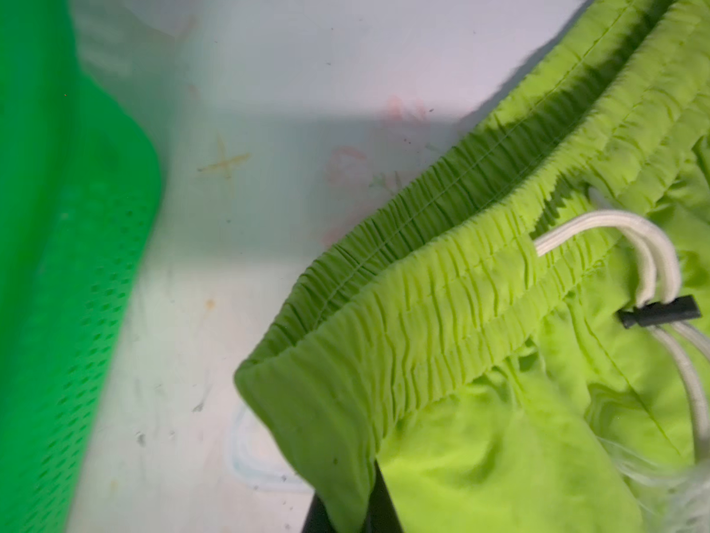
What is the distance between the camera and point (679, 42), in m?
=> In this image, the depth of point (679, 42) is roughly 0.149 meters.
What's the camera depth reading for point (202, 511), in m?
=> In this image, the depth of point (202, 511) is roughly 0.175 meters.
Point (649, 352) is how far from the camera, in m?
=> The camera sees point (649, 352) at a depth of 0.145 meters.
